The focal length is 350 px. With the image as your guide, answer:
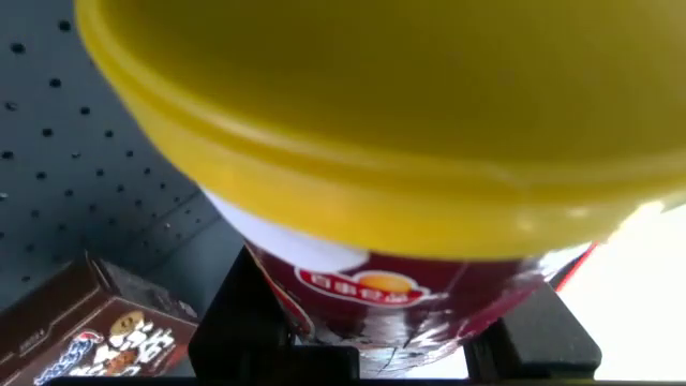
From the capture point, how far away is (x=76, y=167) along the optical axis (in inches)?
9.74

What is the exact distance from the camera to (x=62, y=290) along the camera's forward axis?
0.687 ft

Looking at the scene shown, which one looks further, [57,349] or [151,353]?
[151,353]

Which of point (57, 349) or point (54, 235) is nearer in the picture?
point (57, 349)

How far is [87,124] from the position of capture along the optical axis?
23.2 centimetres

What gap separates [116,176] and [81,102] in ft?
0.23

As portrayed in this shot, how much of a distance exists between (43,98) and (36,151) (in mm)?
39

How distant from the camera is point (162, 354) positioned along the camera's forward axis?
288 millimetres

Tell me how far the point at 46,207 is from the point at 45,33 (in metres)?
0.13

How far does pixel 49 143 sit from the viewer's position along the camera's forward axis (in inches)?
8.84

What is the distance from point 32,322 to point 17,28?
0.518 ft

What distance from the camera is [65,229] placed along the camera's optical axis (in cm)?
27.6

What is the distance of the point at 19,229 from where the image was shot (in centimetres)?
25.0

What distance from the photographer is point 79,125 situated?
230mm

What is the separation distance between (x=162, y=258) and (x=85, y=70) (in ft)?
0.72

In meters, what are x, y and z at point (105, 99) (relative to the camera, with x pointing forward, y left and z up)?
(0.230, 0.155, 0.064)

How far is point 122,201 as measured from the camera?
0.968ft

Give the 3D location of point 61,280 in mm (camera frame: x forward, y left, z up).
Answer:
(214, 171, -51)

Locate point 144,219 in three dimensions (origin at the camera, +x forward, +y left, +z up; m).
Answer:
(0.324, 0.183, -0.021)

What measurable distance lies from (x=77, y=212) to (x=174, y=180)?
2.99 inches

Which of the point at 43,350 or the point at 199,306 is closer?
the point at 43,350
